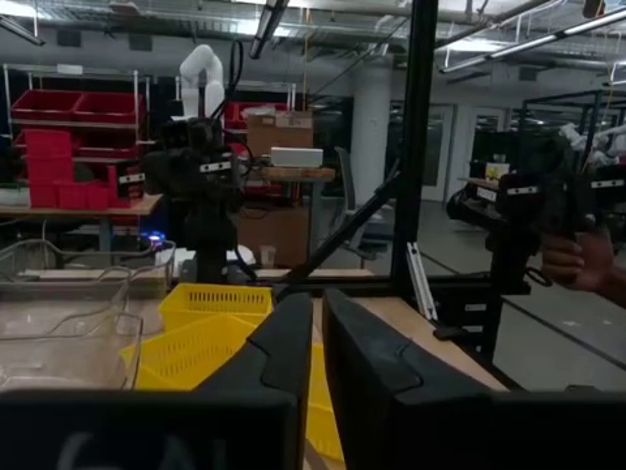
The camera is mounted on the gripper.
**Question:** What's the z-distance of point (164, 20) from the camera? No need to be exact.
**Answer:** Estimated at 455 centimetres.

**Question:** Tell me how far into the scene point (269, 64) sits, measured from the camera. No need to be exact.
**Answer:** About 463 centimetres.

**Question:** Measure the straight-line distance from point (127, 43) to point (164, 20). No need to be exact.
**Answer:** Just about 49 centimetres.

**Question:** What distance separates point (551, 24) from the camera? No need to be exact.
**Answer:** Maybe 441 centimetres.

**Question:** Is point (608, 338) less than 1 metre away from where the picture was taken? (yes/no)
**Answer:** No

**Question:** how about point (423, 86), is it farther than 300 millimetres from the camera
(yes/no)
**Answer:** Yes

